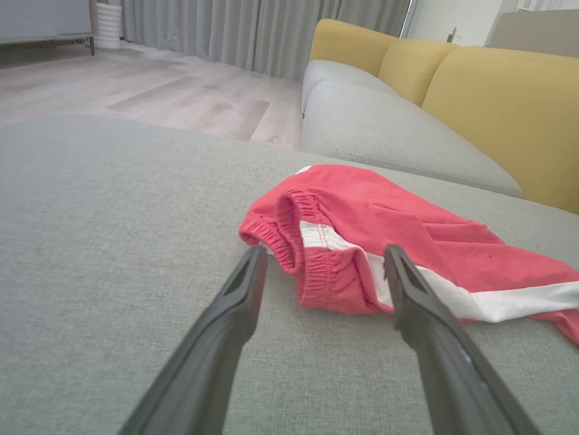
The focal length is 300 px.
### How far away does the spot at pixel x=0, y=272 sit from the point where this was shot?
about 20.1 cm

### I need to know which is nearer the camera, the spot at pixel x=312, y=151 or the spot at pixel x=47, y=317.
the spot at pixel x=47, y=317

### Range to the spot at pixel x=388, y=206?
about 26.9 cm

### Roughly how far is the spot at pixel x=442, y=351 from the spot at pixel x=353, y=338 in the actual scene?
about 14.6 cm

